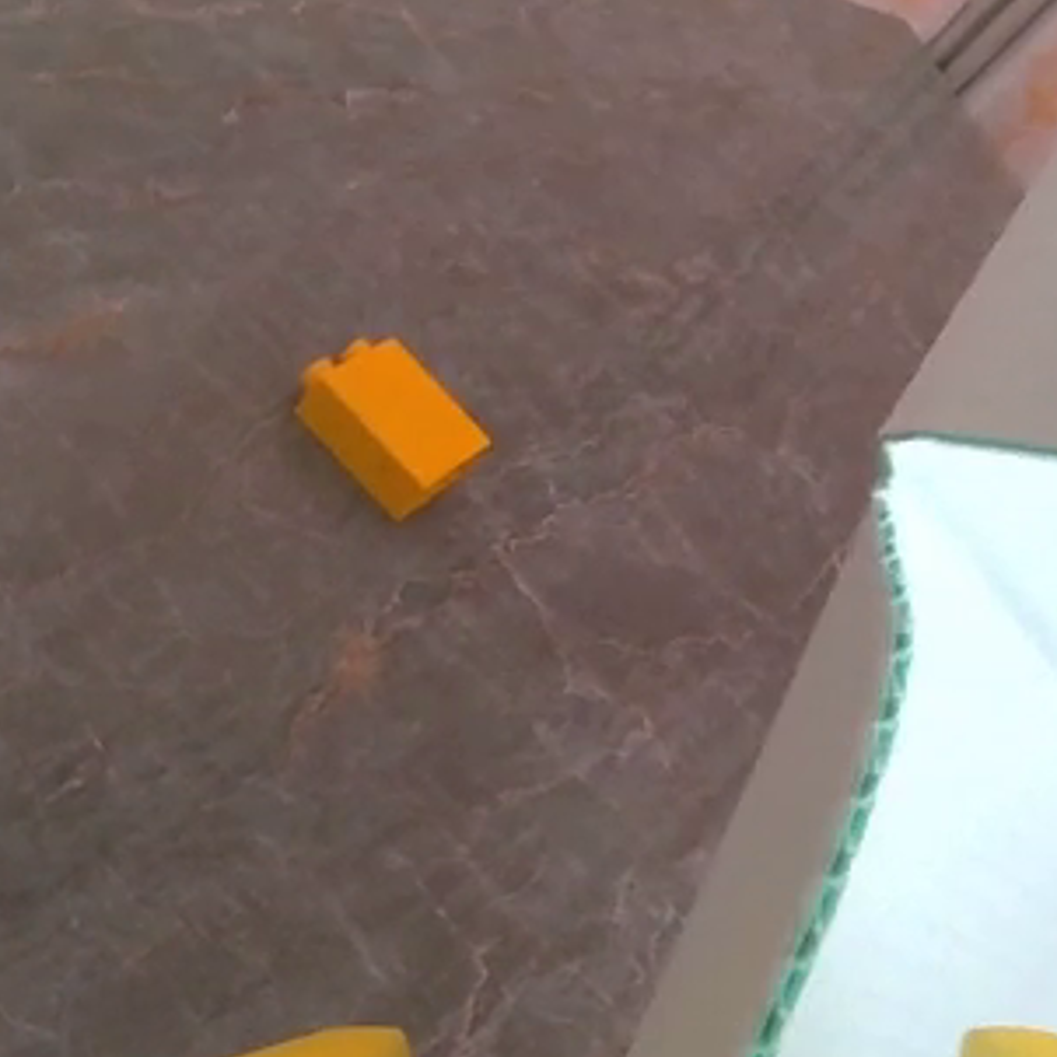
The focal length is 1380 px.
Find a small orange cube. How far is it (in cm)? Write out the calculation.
Position in the image: (393, 425)
Opposite edges: (328, 357), (447, 485)
Apparent size = sqrt((447 - 328)^2 + (485 - 357)^2) = 175 px
Physical size: about 4.4 cm
Depth = focal length * physical size / apparent size = 1380 * 4.4 / 175 = 34.7 cm
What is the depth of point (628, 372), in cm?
44.7
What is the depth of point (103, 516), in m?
0.297
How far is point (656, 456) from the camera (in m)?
0.433
